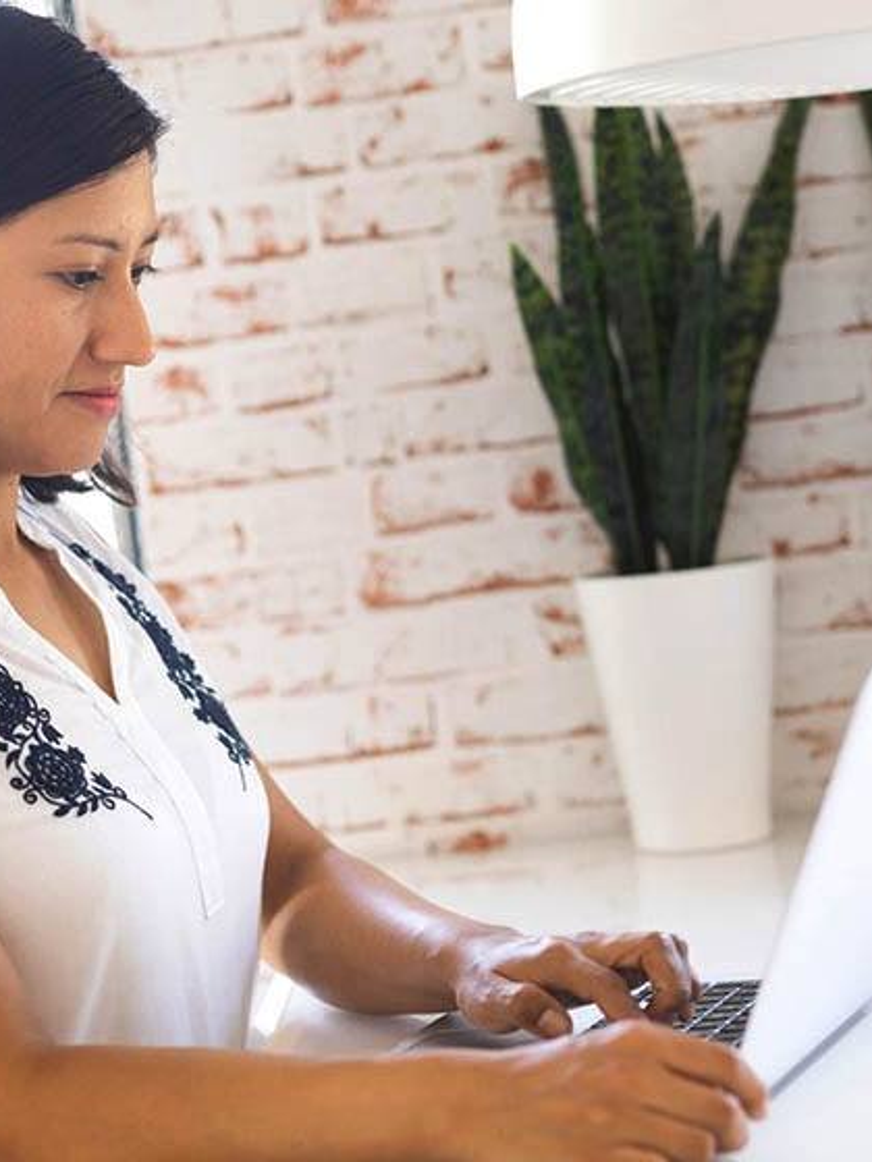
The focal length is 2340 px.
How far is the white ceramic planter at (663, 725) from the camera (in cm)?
307.2
